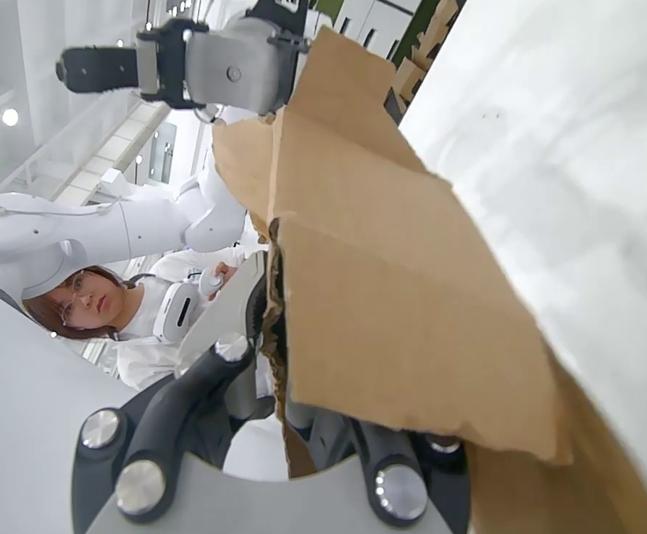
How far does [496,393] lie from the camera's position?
8.0cm

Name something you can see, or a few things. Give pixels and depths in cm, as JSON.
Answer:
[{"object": "carton", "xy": [398, 289], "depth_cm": 8.3}]

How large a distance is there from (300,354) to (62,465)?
1.211 ft

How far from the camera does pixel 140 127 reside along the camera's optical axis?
17.893 feet

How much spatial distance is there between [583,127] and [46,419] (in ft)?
1.736

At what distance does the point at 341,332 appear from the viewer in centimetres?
7.3

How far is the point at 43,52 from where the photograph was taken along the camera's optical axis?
3.608m

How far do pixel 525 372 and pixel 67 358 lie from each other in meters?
0.425

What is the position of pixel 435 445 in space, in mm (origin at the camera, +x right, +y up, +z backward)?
(22, -36, -72)

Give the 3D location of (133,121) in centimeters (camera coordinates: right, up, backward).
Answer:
(-328.5, 250.3, -551.4)

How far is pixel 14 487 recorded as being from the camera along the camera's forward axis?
0.262m

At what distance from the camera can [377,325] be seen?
3.04 inches

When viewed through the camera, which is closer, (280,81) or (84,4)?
(280,81)

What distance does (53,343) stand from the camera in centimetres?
34.5

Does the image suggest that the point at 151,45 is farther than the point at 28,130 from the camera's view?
No

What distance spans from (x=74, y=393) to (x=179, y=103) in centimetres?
31.5

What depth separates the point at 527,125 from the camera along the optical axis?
0.325 m

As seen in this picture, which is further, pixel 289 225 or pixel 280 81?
pixel 280 81
